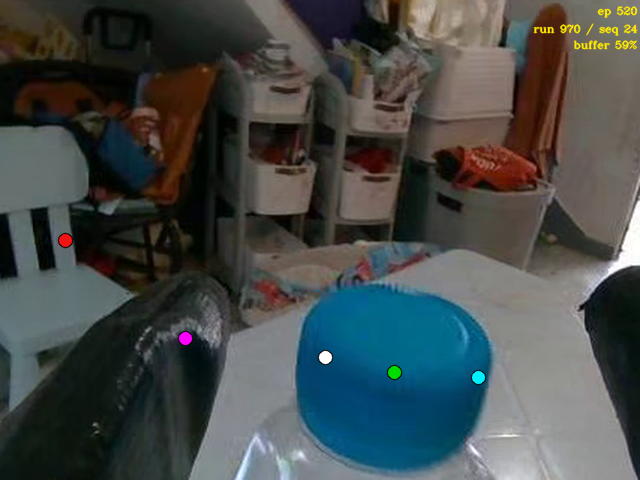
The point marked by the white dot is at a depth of 81 mm.
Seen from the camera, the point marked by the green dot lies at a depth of 76 mm.
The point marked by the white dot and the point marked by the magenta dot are 18 mm apart.
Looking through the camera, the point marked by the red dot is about 1455 mm away.
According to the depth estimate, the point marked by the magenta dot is 81 mm from the camera.
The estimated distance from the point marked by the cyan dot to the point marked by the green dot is 12 mm.
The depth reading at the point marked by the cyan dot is 78 mm.
